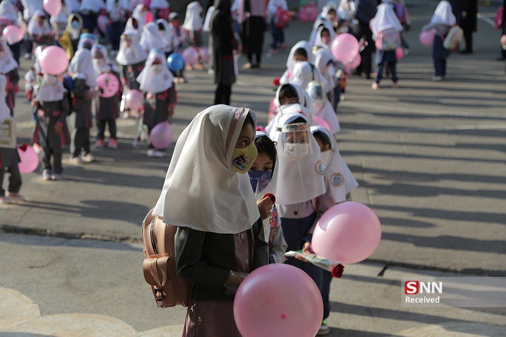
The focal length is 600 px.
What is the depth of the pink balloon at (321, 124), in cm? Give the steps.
Endpoints: (312, 118), (329, 126)
True span ≈ 19.7 cm
Span in pixels = √((329 − 312)² + (126 − 118)²) = 19 px
Distance = focal length × true span ÷ span in pixels = 600 × 19.7 ÷ 19 = 622.1 cm
